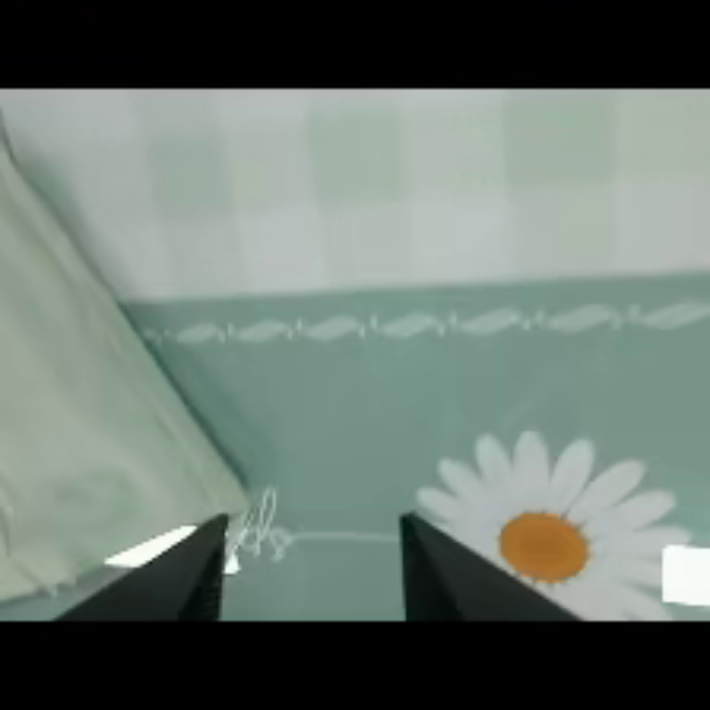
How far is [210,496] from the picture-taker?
0.405m

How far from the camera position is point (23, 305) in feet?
1.311

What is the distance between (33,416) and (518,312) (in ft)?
0.920

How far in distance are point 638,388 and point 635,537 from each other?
0.072 metres

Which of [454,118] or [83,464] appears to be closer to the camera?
[454,118]

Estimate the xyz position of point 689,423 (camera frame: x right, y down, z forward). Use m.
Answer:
(0.165, 0.012, 0.316)

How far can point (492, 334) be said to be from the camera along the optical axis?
1.075 feet

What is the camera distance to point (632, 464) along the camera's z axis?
1.075 feet

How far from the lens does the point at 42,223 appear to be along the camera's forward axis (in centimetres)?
37.7

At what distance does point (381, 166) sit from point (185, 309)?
0.123m

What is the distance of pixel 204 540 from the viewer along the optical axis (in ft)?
0.567

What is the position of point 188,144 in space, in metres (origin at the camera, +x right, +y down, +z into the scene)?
(-0.056, -0.117, 0.340)

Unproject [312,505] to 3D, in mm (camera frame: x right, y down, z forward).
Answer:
(2, 60, 392)

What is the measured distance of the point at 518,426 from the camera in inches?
13.33

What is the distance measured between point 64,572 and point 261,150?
0.984ft

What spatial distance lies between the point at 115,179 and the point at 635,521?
296 millimetres

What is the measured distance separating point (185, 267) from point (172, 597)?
248mm

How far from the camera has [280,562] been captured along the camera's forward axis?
413mm

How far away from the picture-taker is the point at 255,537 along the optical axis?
1.349 ft

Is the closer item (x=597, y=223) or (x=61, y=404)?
(x=597, y=223)

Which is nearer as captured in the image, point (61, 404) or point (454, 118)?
point (454, 118)
